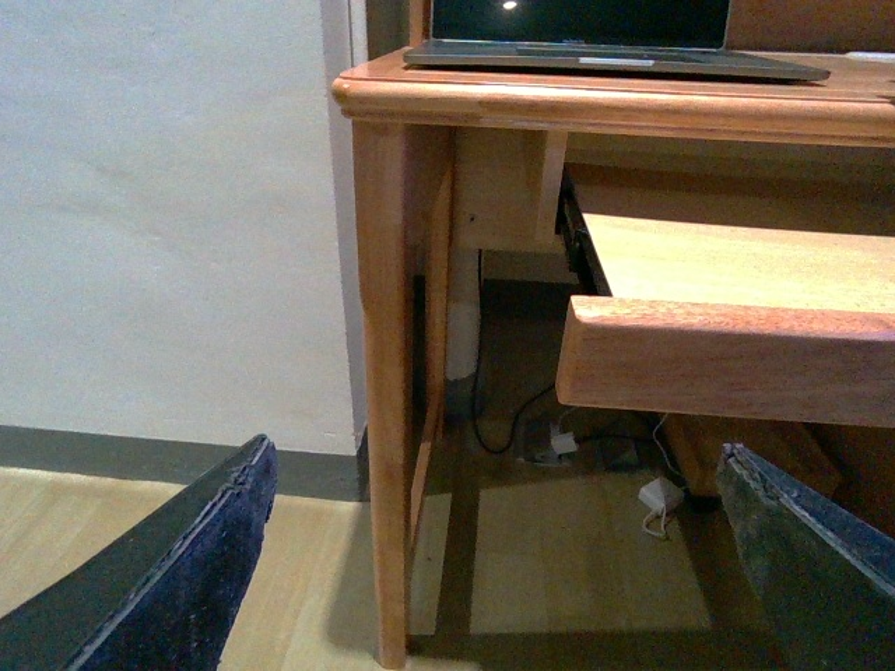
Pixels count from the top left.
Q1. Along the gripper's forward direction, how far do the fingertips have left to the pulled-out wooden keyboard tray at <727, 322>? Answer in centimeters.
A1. Around 12.1 centimeters forward.

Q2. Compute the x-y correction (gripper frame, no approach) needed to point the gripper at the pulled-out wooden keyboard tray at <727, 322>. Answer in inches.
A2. It's 4.1 inches to the right and 1.4 inches down.

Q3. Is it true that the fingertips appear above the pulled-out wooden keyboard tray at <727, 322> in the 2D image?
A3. No.

